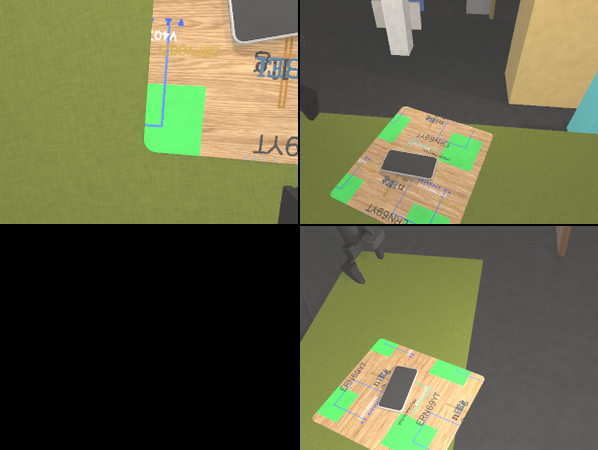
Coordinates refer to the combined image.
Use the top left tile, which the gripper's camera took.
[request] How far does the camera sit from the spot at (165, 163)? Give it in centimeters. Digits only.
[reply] 37.7
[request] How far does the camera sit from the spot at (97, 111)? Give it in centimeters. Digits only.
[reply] 37.7
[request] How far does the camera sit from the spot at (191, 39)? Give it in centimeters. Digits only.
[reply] 36.6
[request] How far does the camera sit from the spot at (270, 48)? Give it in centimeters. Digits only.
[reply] 36.3
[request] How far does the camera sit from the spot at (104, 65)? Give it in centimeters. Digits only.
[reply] 37.3
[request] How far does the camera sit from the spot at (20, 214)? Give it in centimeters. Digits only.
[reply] 39.0
